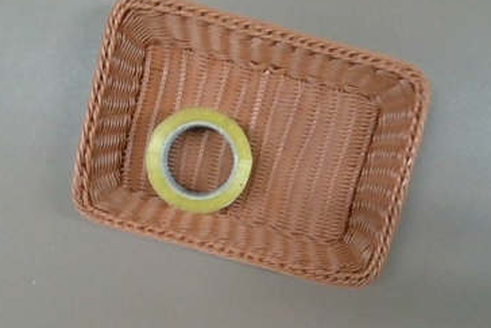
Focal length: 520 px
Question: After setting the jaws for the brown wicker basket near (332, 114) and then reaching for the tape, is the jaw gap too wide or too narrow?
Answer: too wide

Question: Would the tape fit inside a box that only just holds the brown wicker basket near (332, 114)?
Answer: yes

